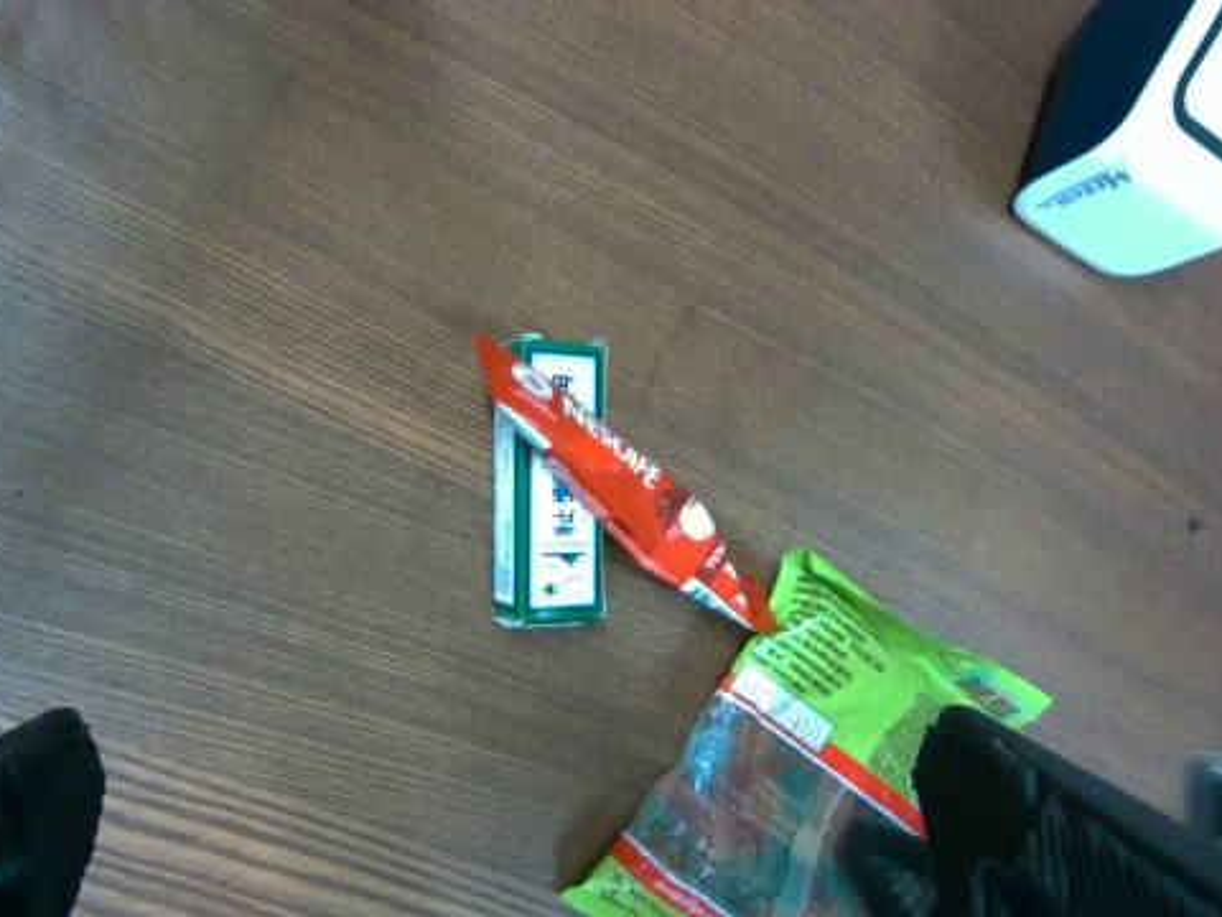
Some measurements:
Q1. To touch the green packet at 836,689 and then the snack packet at 645,508, should the gripper travel to the right or left?
A1. Left.

Q2. Were the wrist camera rolled upside down about its lens axis, would the snack packet at 645,508 show up to the left or right of the green packet at 836,689?
A2. Right.

Q3. If this picture were rotated 90 degrees counterclockwise, which of the snack packet at 645,508 or the green packet at 836,689 would be further left?
A3. The snack packet.

Q4. If the photo were rotated 90 degrees clockwise, which would be further left: the snack packet at 645,508 or the green packet at 836,689?
A4. The green packet.

